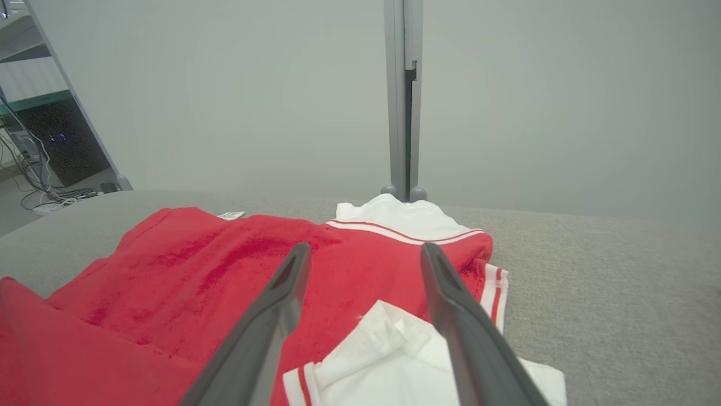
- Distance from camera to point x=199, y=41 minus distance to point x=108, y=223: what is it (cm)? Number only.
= 25.6
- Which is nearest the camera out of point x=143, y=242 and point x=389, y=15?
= point x=143, y=242
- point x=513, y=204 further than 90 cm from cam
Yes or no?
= no
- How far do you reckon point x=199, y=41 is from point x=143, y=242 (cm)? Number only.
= 60.6
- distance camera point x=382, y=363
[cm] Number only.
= 15.2
